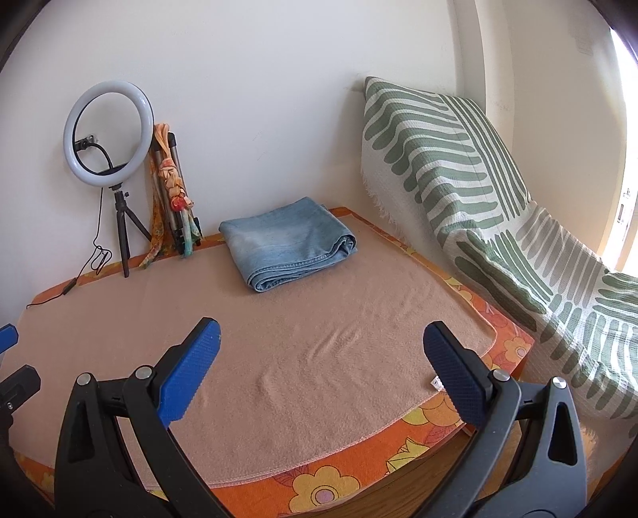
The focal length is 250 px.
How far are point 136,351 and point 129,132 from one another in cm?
50.4

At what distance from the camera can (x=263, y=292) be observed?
42.5cm

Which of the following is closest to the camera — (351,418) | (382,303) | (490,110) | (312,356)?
(351,418)

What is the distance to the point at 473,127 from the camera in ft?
2.155

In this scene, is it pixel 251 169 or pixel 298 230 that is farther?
pixel 251 169

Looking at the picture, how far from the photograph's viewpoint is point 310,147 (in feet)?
2.157

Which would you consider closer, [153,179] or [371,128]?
[153,179]

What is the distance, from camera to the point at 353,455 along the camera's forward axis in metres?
0.185

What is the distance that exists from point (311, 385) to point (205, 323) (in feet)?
0.699

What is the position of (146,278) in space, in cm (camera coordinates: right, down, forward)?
(-40.9, 6.1, 46.8)

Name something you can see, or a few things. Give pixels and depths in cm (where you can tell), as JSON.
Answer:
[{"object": "green-striped throw", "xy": [458, 170], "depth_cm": 55.9}, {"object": "tan cloth", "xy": [278, 339], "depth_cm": 33.0}, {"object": "orange flowered cloth", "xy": [343, 471]}]

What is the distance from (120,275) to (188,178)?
31.6 cm

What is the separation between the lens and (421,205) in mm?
566

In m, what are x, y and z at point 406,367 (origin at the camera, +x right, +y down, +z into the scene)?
(0.110, 0.149, 0.277)

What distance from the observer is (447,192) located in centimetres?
49.2

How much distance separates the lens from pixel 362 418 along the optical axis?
0.221 m

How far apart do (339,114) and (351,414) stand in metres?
0.720

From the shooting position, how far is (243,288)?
43.5 cm
